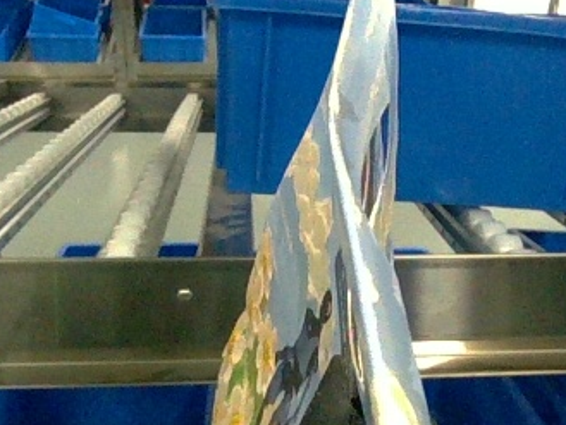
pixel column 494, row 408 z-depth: 1.068m
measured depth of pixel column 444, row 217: 0.691m
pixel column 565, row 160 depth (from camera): 0.623m
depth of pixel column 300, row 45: 0.578m
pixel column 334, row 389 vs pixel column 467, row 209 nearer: pixel column 334, row 389
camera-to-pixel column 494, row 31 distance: 0.577m
